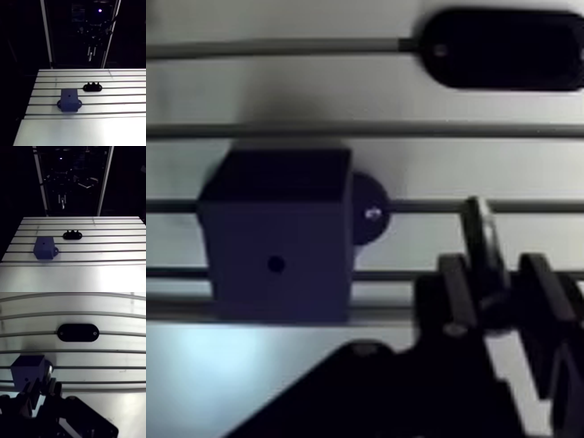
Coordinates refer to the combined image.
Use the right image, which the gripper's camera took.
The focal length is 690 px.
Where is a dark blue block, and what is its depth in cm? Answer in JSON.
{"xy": [275, 238], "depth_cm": 35.2}
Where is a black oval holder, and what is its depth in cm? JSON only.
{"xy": [509, 49], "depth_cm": 36.0}
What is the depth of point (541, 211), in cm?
41.9
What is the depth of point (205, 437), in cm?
50.1
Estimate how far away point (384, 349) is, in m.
0.13
